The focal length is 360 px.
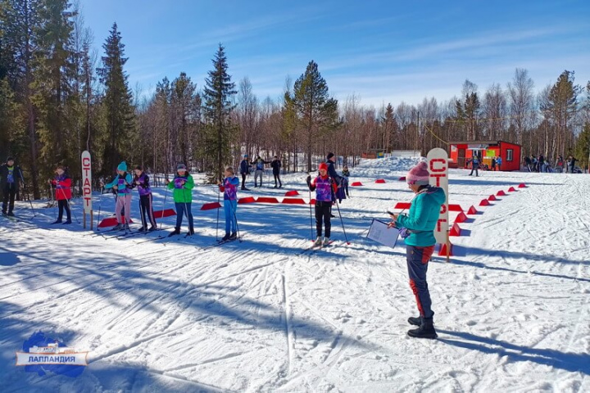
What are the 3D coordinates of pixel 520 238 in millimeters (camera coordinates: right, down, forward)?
(5255, 982, 8453)

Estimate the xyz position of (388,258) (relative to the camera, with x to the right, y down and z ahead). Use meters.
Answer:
(1.83, 1.22, 7.15)

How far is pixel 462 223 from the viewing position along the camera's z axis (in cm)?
1014

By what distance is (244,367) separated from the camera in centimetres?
328

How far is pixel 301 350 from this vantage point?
3.59 m

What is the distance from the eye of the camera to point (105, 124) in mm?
27984

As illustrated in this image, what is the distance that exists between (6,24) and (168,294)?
29356 millimetres

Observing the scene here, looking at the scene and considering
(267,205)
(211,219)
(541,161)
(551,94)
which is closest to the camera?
(211,219)

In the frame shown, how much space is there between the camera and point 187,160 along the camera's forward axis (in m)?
46.7

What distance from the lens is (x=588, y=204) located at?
13.7 metres

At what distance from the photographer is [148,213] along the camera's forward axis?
1019 centimetres

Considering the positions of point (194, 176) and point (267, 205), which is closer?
point (267, 205)

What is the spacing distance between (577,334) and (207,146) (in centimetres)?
2619

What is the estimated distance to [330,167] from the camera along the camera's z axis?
9.69 meters

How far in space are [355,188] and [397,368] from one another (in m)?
18.5

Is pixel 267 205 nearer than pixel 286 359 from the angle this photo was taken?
No

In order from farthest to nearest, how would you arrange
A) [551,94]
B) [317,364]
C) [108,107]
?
[551,94] → [108,107] → [317,364]

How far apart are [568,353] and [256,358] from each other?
118 inches

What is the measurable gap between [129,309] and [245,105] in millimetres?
44704

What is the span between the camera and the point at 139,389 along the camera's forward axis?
2939 mm

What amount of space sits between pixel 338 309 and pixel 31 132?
24.1 m

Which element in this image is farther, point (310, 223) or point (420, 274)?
point (310, 223)

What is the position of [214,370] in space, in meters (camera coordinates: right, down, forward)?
(-0.71, 1.54, 3.22)
